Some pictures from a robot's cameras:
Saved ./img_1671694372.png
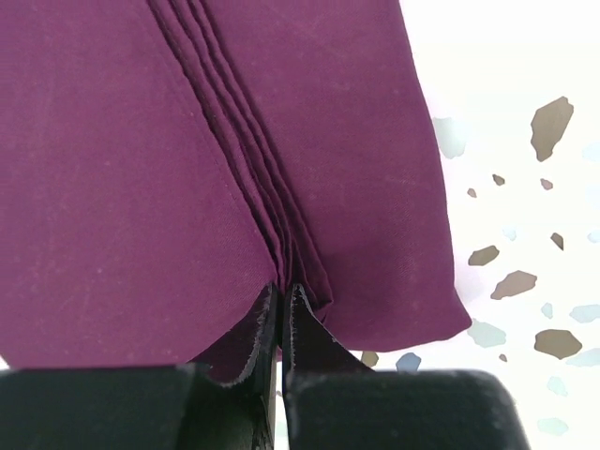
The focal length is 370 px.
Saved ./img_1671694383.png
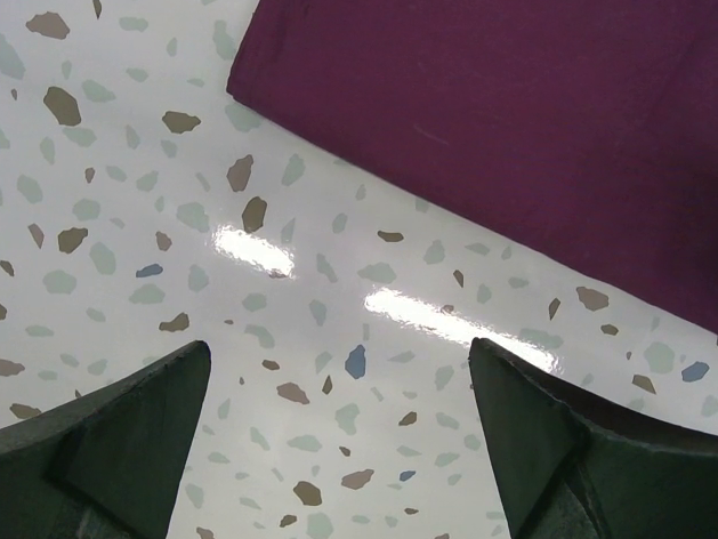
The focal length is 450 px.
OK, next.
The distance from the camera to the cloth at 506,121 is 223 mm.
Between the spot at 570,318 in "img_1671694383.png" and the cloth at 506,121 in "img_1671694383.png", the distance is 115 mm.
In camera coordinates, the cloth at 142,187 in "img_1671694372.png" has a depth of 152 mm.
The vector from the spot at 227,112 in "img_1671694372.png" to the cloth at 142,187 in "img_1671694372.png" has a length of 49 mm.
